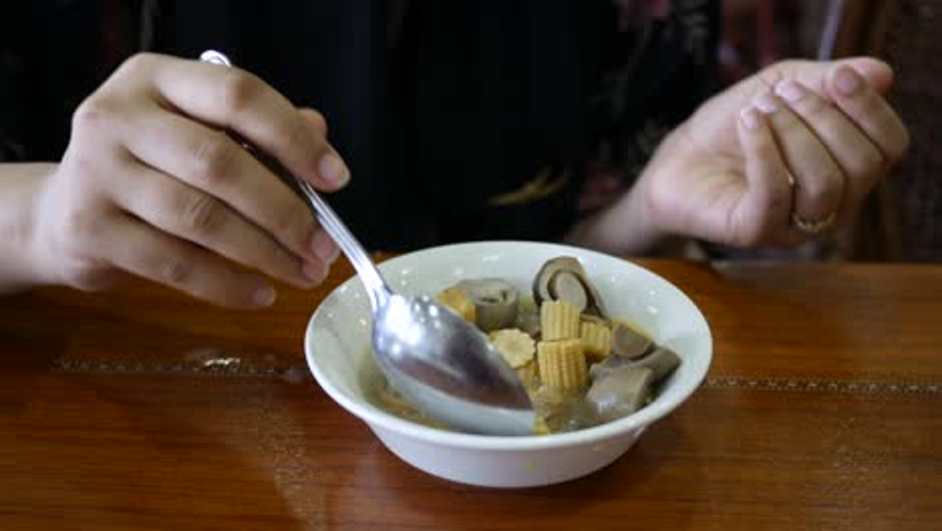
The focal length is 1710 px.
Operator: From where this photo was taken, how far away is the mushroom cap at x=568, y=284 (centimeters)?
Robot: 68.0 cm
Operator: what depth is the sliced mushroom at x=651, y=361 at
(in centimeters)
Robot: 63.0 cm
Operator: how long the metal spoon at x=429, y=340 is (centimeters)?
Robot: 17.5 cm
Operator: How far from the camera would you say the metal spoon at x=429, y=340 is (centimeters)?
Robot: 62.3 cm
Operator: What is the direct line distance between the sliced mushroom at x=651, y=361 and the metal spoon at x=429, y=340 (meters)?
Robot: 0.082 m
